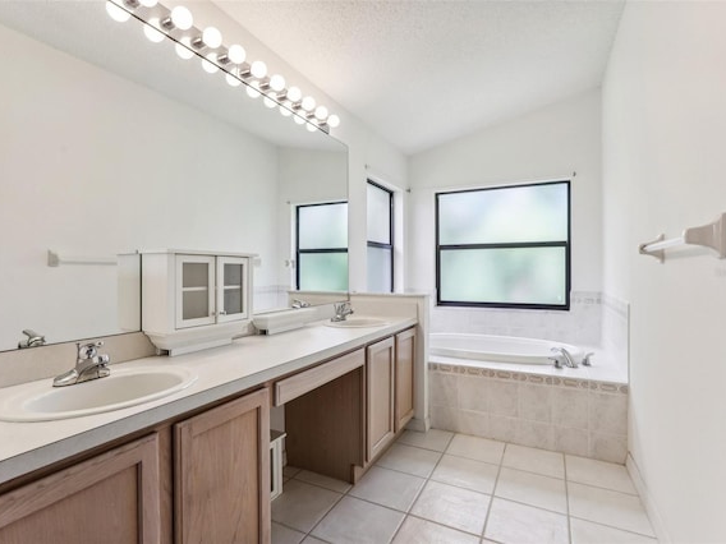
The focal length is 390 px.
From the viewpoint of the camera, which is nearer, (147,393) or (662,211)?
(147,393)

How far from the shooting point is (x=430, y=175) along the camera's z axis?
4098 mm

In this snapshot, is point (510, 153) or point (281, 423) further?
point (510, 153)

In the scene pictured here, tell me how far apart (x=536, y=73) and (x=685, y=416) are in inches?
100

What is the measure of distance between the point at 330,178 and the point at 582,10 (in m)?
1.77

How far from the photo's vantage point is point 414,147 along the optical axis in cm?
398

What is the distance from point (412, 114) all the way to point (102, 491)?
3.17 m

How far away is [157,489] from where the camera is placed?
0.93 metres

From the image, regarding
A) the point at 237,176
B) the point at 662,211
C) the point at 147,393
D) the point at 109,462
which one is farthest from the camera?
the point at 237,176

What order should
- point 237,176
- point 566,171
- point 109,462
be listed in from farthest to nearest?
point 566,171, point 237,176, point 109,462

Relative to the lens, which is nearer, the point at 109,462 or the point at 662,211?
the point at 109,462

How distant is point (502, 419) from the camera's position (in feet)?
8.26

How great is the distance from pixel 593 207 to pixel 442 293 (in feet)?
5.14

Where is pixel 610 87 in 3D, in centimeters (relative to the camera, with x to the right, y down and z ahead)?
(178, -133, 284)

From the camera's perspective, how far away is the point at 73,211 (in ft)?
4.04

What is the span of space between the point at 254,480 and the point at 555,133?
146 inches

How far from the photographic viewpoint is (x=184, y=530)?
99 cm

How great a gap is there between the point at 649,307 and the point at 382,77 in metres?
2.06

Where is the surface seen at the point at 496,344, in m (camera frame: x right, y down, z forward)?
(1.25, 0.68, 3.65)

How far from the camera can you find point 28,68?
3.67ft

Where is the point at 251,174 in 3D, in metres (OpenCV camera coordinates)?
(-0.59, -0.51, 2.01)

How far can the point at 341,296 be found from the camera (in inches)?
108

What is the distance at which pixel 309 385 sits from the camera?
1516mm
